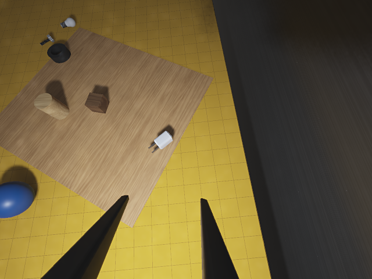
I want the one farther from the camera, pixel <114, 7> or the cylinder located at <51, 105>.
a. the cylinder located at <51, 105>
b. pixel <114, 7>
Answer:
b
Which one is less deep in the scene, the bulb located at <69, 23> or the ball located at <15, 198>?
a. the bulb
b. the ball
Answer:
b
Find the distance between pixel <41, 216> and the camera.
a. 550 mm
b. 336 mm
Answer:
b
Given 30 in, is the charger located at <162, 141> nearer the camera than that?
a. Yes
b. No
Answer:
a
